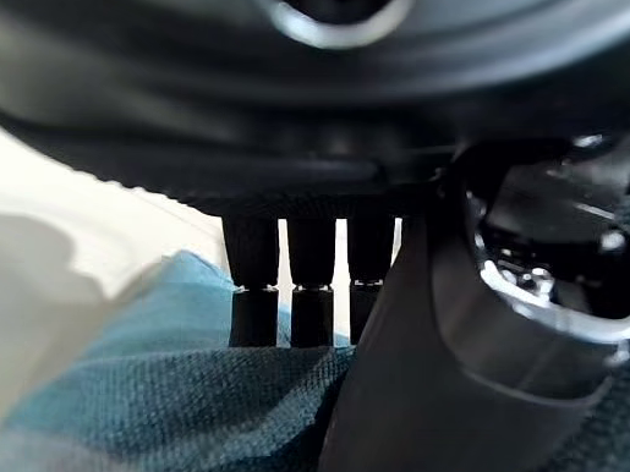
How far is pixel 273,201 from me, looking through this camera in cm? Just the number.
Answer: 8.5
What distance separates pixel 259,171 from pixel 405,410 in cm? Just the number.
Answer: 5.1
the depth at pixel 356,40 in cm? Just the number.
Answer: 4.9
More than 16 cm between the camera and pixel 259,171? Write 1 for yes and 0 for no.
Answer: 0
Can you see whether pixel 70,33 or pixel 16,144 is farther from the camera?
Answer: pixel 16,144
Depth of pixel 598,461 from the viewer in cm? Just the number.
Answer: 5.4
